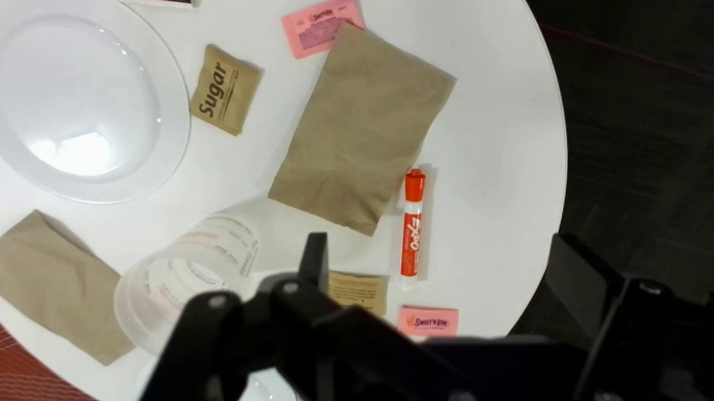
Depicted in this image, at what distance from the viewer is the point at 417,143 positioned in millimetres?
358

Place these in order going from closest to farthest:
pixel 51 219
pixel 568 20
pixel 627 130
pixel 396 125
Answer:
pixel 396 125 < pixel 51 219 < pixel 568 20 < pixel 627 130

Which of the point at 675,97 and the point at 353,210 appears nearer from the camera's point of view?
the point at 353,210

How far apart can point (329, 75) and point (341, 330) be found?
28.2 cm

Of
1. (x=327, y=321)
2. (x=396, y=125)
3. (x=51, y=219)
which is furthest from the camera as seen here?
(x=51, y=219)

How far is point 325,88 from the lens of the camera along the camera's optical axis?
0.341 meters

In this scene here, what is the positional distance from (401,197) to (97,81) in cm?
27.9

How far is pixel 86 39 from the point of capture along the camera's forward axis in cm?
33.2

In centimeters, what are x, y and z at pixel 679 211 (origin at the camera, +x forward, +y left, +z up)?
(120.0, -93.3, -2.9)

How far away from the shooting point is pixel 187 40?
13.15 inches

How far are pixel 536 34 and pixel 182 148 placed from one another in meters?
0.316

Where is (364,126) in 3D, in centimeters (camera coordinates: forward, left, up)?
(35.1, -0.4, 6.5)

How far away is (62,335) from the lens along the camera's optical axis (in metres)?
0.443

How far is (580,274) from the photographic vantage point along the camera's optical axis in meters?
0.136

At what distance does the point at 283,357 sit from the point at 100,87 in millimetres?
333

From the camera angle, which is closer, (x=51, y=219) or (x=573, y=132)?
(x=51, y=219)

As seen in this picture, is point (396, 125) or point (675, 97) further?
point (675, 97)

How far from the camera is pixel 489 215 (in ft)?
1.277

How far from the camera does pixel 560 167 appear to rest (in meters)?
0.375

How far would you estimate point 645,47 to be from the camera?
1.031 metres

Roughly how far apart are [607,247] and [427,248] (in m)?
1.084

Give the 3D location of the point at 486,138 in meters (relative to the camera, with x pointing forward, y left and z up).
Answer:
(0.363, -0.112, 0.056)

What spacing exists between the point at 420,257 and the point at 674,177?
3.700 feet
